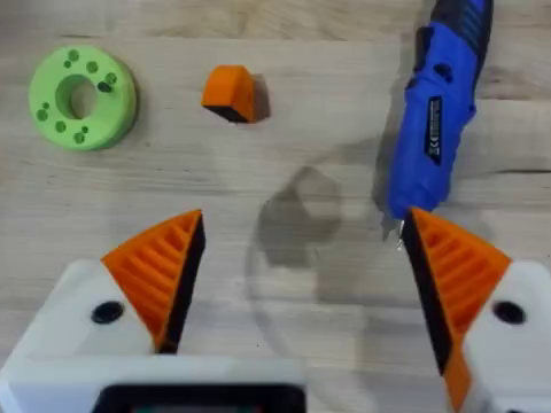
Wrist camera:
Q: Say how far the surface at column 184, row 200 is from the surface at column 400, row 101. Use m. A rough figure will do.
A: 0.20
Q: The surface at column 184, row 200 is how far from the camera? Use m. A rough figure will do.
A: 0.38
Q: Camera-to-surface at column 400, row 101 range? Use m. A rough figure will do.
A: 0.34
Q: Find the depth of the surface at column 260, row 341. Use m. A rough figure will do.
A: 0.38
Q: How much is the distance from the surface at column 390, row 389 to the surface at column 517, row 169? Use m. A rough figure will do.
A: 0.22
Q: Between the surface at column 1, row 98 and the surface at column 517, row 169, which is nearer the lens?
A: surface at column 517, row 169
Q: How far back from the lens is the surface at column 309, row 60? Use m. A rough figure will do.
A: 0.35
